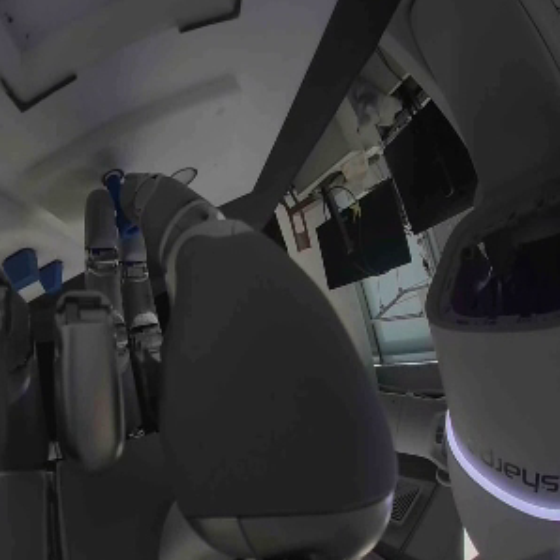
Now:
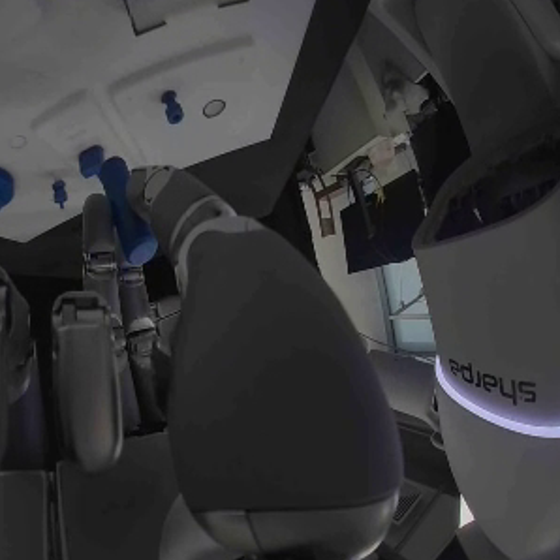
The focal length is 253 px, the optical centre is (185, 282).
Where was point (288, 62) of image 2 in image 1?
[282, 106]
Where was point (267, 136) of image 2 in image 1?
[250, 189]
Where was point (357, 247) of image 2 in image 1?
[336, 262]
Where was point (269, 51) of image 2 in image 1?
[259, 94]
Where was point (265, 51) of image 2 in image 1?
[254, 95]
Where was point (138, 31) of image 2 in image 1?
[32, 99]
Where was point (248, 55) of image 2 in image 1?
[231, 103]
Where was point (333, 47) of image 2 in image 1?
[338, 81]
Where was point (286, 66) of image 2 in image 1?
[279, 111]
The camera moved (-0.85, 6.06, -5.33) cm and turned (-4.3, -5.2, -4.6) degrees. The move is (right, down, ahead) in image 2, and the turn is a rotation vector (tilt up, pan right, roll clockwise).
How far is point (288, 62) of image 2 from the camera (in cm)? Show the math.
Match in image 1: (282, 106)
Lens distortion: too large to triangulate
Depth by eye: about 18.3 cm
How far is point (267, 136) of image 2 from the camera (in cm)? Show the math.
Match in image 1: (250, 189)
Lens distortion: too large to triangulate
Depth by eye: about 29.8 cm
